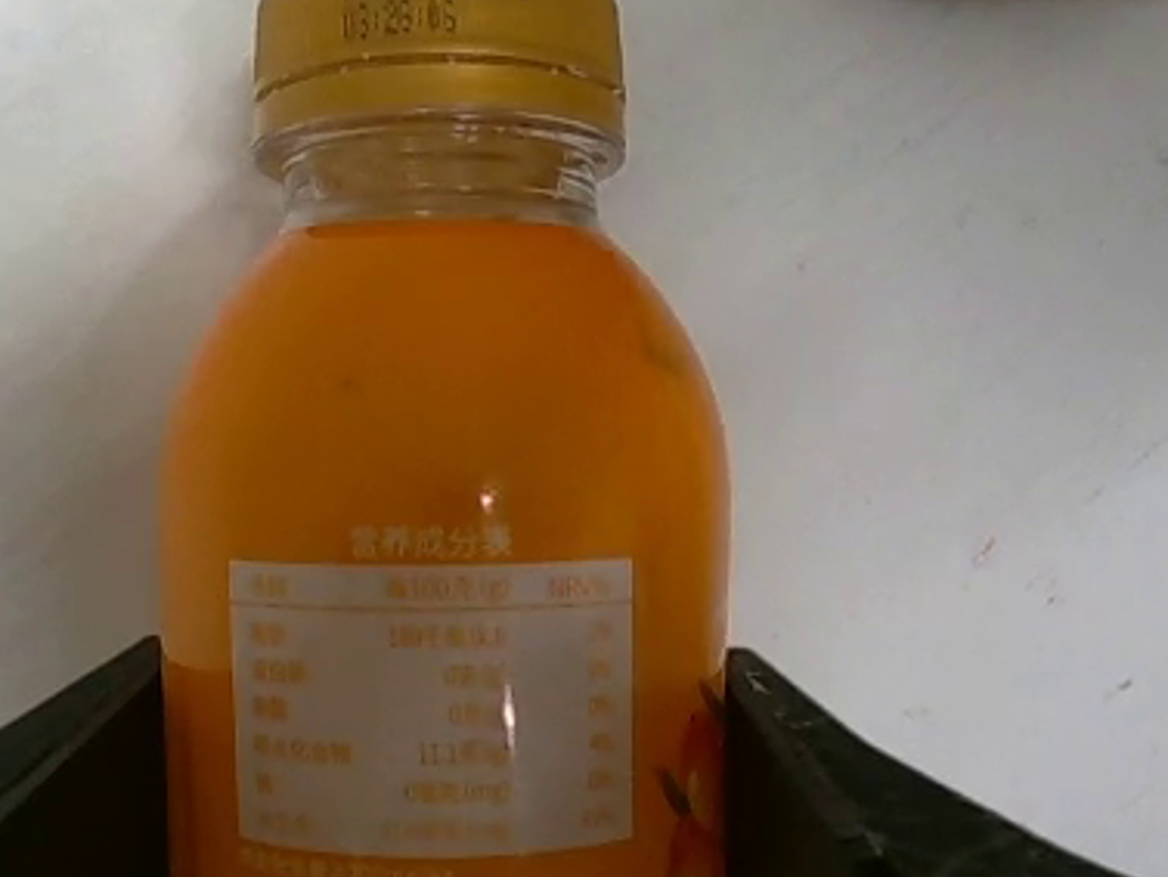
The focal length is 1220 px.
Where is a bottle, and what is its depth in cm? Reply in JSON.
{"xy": [447, 469], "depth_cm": 10.8}
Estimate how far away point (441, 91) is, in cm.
11.5
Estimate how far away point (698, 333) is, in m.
0.189
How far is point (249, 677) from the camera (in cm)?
11.3
